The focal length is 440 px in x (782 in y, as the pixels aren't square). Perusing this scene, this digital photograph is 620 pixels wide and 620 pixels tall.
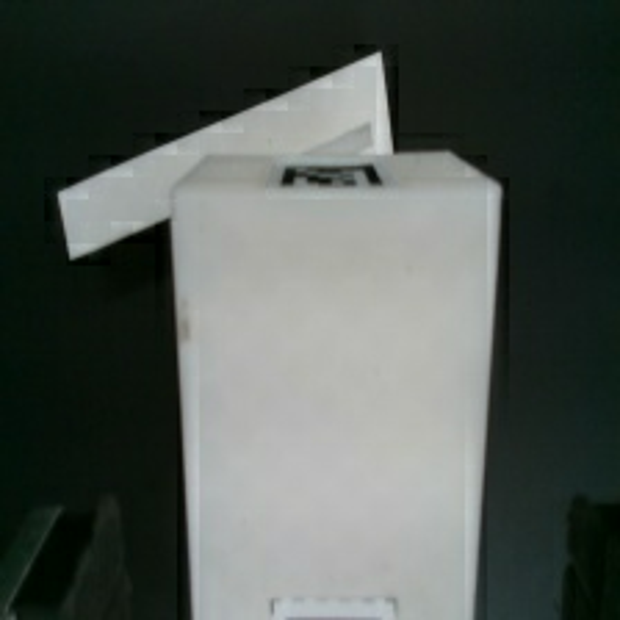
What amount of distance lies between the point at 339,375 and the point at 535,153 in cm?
22.3

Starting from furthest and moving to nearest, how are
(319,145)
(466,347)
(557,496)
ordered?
(557,496) > (319,145) > (466,347)

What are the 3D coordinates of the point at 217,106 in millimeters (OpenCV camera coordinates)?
(-56, -64, 250)

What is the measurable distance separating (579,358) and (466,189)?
0.773 feet

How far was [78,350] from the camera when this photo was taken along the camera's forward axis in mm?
261

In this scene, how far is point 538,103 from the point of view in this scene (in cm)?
25.4

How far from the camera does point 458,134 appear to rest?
255 millimetres

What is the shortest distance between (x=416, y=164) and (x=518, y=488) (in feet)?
0.742

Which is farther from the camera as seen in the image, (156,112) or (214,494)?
(156,112)

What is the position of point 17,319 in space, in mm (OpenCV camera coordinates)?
(-175, 5, 259)

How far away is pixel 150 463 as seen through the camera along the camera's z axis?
0.268 meters

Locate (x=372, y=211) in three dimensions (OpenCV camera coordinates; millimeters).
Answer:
(10, -9, 75)

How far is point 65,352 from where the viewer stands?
26.1cm

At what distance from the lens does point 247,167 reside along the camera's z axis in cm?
9.2

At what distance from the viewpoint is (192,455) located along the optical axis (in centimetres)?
8.3

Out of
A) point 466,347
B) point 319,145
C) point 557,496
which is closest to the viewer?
point 466,347

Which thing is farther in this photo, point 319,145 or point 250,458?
point 319,145

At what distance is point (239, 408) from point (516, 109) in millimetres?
229

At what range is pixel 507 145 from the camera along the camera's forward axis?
25.6cm

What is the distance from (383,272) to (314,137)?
0.153m

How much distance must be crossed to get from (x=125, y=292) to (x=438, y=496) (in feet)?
0.728

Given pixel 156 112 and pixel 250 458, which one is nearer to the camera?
pixel 250 458

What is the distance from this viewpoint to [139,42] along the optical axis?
246 millimetres
